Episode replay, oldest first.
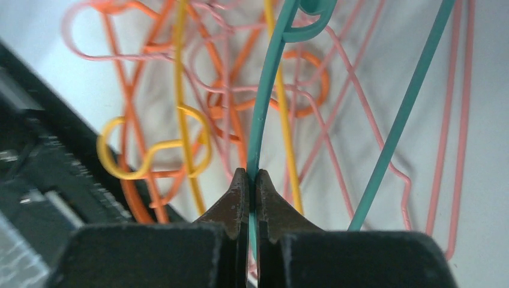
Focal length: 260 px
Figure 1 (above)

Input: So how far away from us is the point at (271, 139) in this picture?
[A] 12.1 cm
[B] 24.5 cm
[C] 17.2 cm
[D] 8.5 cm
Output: B
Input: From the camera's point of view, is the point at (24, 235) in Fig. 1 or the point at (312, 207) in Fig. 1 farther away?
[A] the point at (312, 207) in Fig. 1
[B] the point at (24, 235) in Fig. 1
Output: B
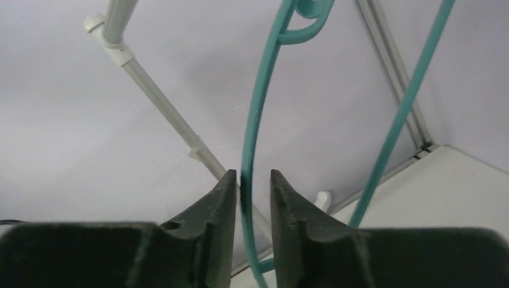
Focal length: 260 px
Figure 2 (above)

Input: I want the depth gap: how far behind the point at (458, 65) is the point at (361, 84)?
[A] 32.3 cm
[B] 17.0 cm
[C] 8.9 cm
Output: B
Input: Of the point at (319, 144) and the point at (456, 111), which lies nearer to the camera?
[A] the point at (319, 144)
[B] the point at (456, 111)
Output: B
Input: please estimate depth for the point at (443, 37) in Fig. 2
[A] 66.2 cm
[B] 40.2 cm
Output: B
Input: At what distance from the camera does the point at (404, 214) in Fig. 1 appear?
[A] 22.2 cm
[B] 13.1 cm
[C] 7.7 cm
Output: A
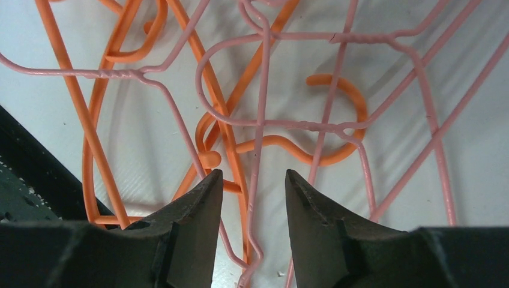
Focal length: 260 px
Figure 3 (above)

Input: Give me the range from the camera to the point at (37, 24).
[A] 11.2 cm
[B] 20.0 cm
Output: B
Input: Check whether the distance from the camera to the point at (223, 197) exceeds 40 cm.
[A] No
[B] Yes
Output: A
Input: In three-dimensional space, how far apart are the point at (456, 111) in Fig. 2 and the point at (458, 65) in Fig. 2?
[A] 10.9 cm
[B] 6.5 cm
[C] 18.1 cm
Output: A
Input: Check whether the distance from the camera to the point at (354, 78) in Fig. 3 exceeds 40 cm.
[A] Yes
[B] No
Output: B
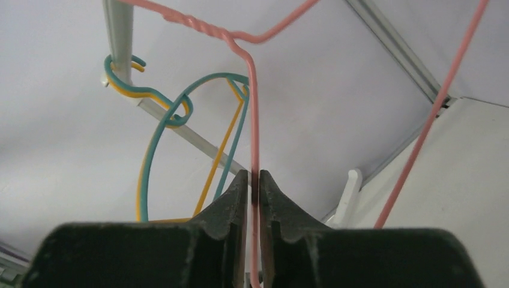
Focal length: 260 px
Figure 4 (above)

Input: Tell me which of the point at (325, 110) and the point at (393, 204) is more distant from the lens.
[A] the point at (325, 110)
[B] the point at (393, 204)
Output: A
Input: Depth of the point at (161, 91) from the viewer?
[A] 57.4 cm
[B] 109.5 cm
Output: A
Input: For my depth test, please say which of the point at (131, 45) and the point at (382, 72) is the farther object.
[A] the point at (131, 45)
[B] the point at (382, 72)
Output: B
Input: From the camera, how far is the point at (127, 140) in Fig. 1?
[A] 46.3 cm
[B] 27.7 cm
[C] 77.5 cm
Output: B
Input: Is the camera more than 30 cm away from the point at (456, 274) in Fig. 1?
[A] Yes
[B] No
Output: B
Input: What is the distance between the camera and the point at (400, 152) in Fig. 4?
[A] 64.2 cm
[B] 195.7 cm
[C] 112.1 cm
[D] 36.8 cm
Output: A
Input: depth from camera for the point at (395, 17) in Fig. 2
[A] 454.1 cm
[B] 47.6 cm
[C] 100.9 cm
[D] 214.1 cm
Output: B
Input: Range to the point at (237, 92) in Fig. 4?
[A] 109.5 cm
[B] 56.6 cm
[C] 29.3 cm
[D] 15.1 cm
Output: B
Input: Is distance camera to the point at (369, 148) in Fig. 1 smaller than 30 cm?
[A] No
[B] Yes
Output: B
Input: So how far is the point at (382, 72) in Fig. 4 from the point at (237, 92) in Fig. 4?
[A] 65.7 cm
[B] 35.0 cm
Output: B
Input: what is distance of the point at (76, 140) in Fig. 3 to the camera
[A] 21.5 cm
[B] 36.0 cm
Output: A
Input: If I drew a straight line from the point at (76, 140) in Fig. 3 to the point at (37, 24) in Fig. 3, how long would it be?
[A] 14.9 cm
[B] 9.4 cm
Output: B
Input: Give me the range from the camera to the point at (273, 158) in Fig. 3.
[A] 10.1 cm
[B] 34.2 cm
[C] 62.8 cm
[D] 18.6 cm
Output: D
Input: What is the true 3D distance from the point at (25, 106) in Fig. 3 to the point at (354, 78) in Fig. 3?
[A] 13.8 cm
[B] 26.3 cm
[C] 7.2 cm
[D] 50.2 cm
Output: B
